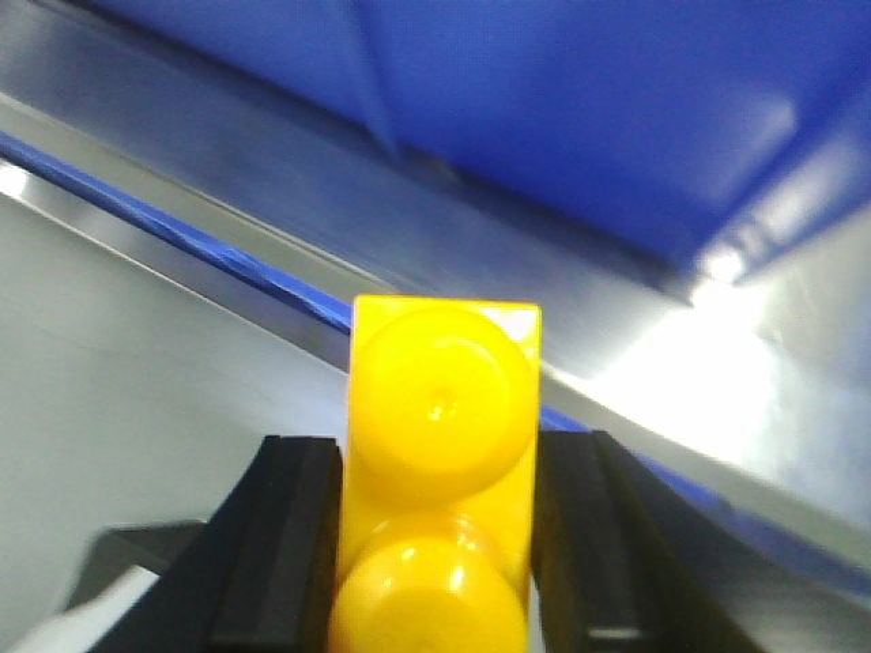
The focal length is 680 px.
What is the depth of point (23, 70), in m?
0.248
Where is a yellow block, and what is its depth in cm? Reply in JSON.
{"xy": [442, 400], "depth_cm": 9.1}
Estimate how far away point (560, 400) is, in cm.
21.5
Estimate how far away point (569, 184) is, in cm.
19.8
